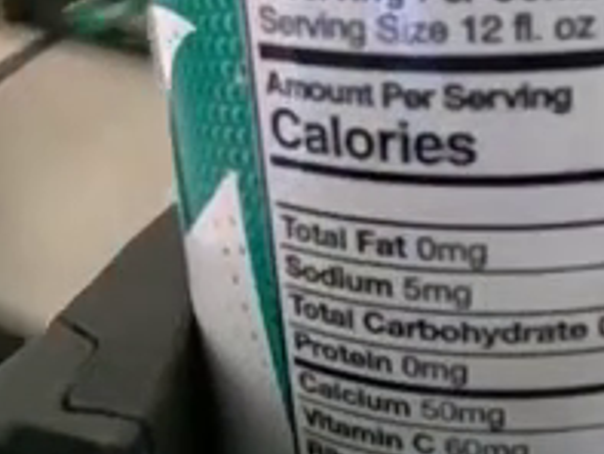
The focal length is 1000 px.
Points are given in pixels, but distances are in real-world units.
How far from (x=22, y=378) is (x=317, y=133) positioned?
2.7 cm

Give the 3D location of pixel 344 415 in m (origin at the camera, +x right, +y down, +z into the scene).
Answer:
(0.003, 0.013, 0.073)

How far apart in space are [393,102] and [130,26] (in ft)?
1.930

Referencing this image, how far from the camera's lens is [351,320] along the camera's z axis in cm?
6.9

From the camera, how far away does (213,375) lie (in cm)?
8.1

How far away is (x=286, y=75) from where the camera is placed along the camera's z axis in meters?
0.064

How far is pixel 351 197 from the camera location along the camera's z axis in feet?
0.215

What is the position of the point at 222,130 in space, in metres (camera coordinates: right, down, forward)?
(-0.005, -0.007, 0.071)

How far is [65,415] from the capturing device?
68 millimetres

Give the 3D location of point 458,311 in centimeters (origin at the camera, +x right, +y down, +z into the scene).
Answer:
(1.0, 0.5, 6.6)

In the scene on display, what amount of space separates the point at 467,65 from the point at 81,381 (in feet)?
0.114

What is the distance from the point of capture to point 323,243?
0.223 ft

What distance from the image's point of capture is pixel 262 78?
0.066 meters

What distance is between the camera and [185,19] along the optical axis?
0.070 m

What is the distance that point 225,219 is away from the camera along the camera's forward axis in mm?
74
